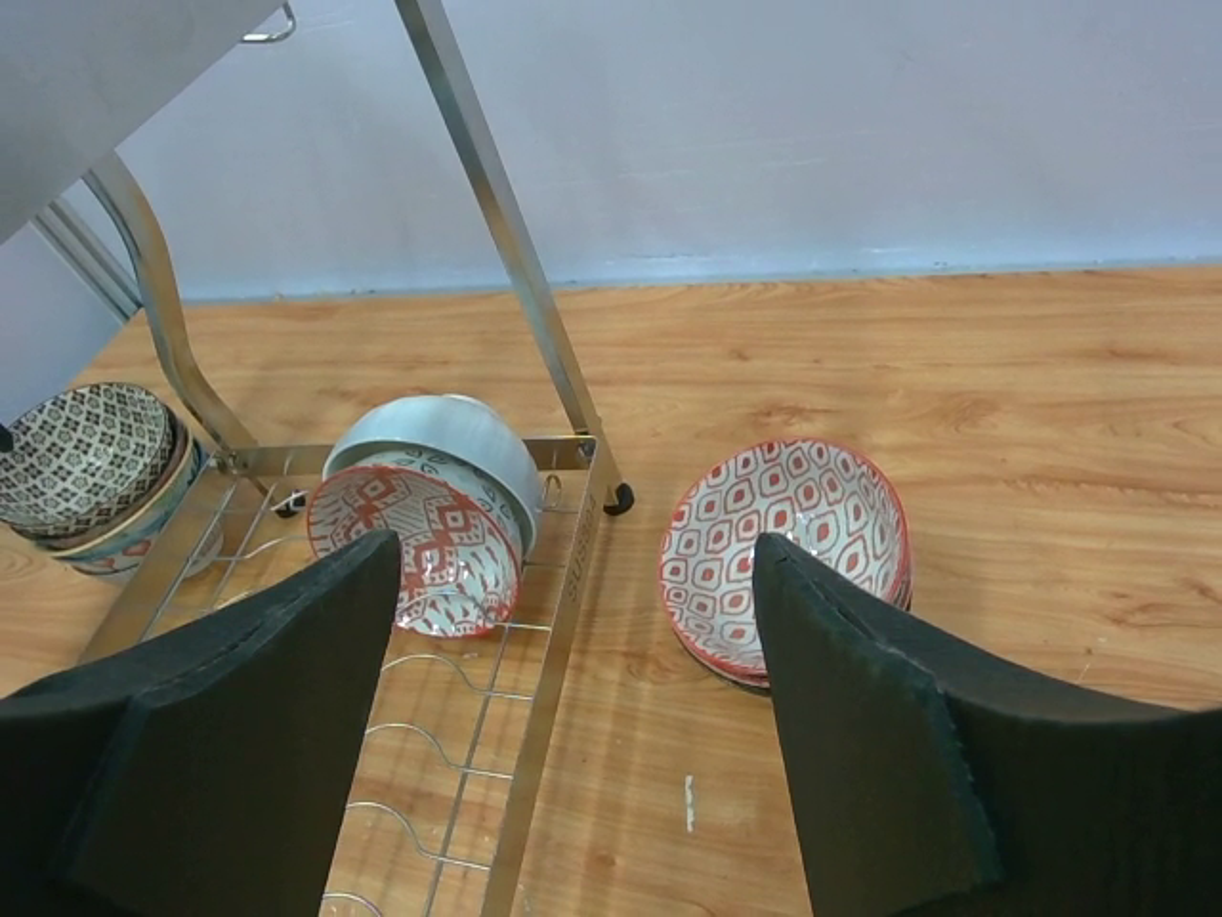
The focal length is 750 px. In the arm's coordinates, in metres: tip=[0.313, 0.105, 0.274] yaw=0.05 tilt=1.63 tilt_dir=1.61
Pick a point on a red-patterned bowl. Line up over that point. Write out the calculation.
Red-patterned bowl: at (461, 562)
Where the gripper would land: (726, 888)
Offset right in the picture ≈ -0.132 m
Offset up in the picture ≈ 0.166 m
Picture right, in the arm's axes = (cos(yaw), sin(yaw)) = (cos(0.05), sin(0.05)) = (0.999, 0.050)
Picture up, in the arm's axes = (-sin(yaw), cos(yaw)) = (-0.050, 0.999)
Move = offset right × picture right + offset up × picture up = -0.132 × (0.999, 0.050) + 0.166 × (-0.050, 0.999) = (-0.140, 0.159) m
New position = tip + move = (0.313, 0.105) + (-0.140, 0.159) = (0.173, 0.264) m
Length of the move = √((-0.140)² + 0.159²) = 0.212 m
Lined up already (within 0.02 m)? 0.212 ≥ 0.02, so no
